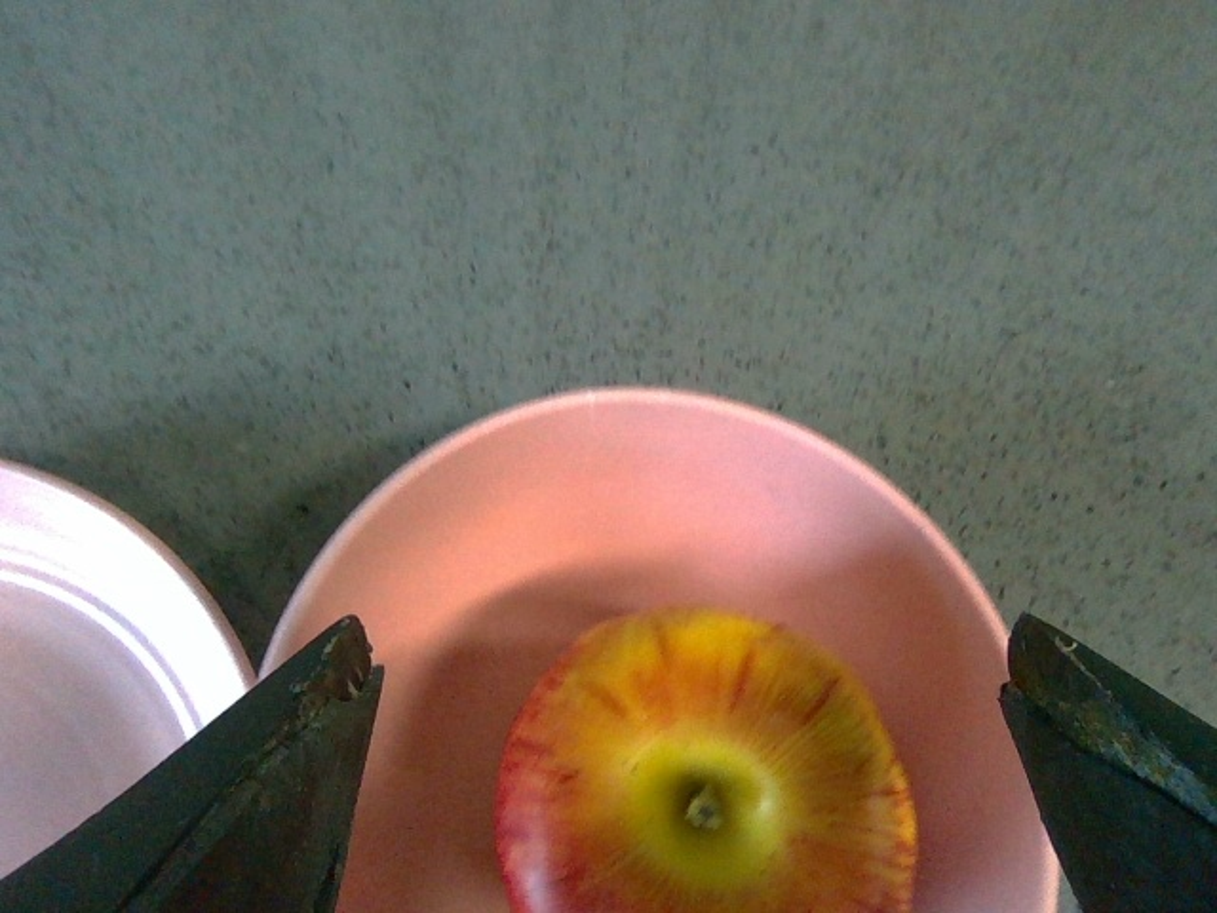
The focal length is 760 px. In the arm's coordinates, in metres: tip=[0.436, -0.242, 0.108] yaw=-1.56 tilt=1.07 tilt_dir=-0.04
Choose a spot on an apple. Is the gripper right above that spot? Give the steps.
Apple: at (708, 788)
Going straight down, the gripper lands at: (648, 671)
Gap right in the image ~ 0.009 m
Gap up in the image ~ -0.017 m
Image right, in the arm's axes = (cos(yaw), sin(yaw)) = (cos(-1.56), sin(-1.56)) = (0.011, -1.000)
Image up, in the arm's axes = (-sin(yaw), cos(yaw)) = (1.000, 0.011)
Move = gap right * image right + gap up * image up = 0.009 * (0.011, -1.000) + (-0.017) * (1.000, 0.011) = (-0.017, -0.009) m
Goal = tip + move = (0.436, -0.242) + (-0.017, -0.009) = (0.419, -0.251) m
Distance to move = sqrt((-0.017)**2 + (-0.009)**2) = 0.019 m
Lined up (within 0.02 m)? 0.019 < 0.02, so yes
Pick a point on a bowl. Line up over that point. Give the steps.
Bowl: at (628, 478)
Going straight down, the gripper lands at: (648, 671)
Gap right in the image ~ 0.001 m
Gap up in the image ~ 0.047 m
Image right, in the arm's axes = (cos(yaw), sin(yaw)) = (cos(-1.56), sin(-1.56)) = (0.011, -1.000)
Image up, in the arm's axes = (-sin(yaw), cos(yaw)) = (1.000, 0.011)
Move = gap right * image right + gap up * image up = 0.001 * (0.011, -1.000) + 0.047 * (1.000, 0.011) = (0.047, 0.000) m
Goal = tip + move = (0.436, -0.242) + (0.047, 0.000) = (0.483, -0.242) m
Distance to move = sqrt(0.047**2 + 0.000**2) = 0.047 m
Lined up already (within 0.02 m)? 0.047 >= 0.02, so no
